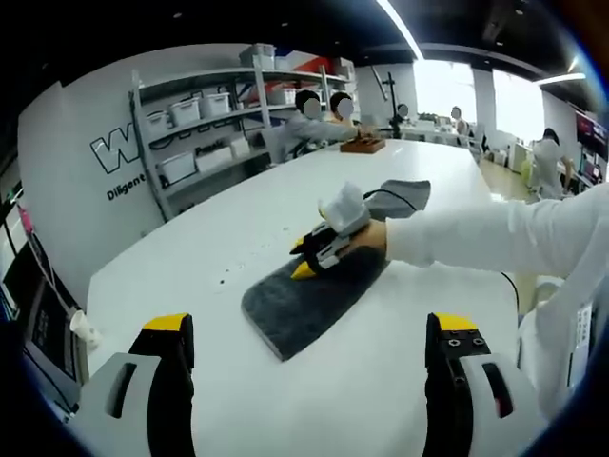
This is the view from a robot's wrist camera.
Which is the closer of the two, the white table at (x=228, y=238) or the dark grey folded towel at (x=304, y=297)? Answer in a sentence. Answer: Out of the white table at (x=228, y=238) and the dark grey folded towel at (x=304, y=297), closest to the camera is the dark grey folded towel.
Which is the closer of the two, the wooden box at (x=363, y=145) or the spot at pixel (x=341, y=324)? Answer in a sentence. Answer: Out of the wooden box at (x=363, y=145) and the spot at pixel (x=341, y=324), closest to the camera is the spot at pixel (x=341, y=324).
Which is the closer of the two, the spot at pixel (x=226, y=164) or the spot at pixel (x=435, y=80)? Answer in a sentence. Answer: Out of the spot at pixel (x=226, y=164) and the spot at pixel (x=435, y=80), closest to the camera is the spot at pixel (x=226, y=164).
